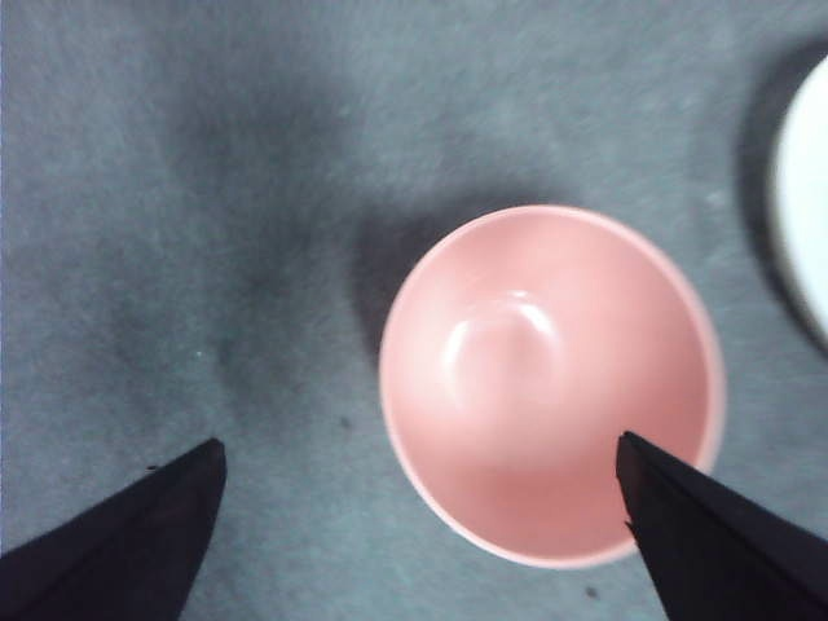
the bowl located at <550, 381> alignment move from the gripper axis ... right: 5.4 centimeters / down: 4.6 centimeters
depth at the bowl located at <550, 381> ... 25.3 centimeters
